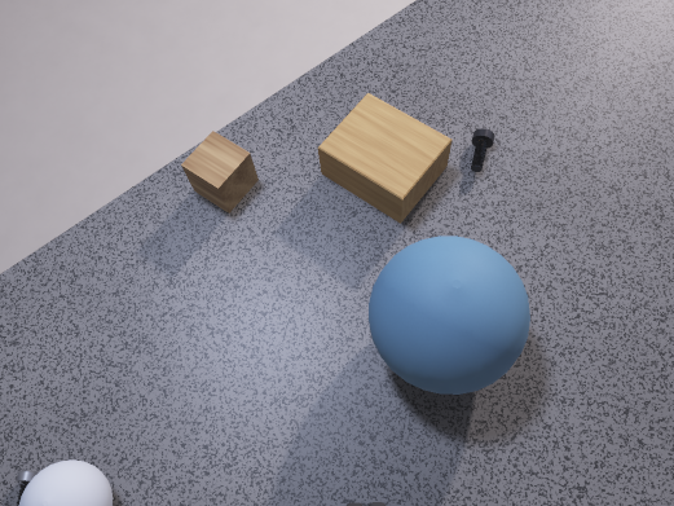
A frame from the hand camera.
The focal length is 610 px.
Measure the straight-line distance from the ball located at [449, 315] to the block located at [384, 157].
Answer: 4 inches.
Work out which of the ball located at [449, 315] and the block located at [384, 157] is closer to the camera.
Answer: The ball.
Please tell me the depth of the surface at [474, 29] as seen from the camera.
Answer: 15 inches.
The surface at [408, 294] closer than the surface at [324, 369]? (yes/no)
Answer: Yes.
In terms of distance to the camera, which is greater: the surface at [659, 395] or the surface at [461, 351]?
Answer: The surface at [659, 395].
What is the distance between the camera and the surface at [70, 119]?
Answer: 59 inches.
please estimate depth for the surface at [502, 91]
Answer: 14 inches.
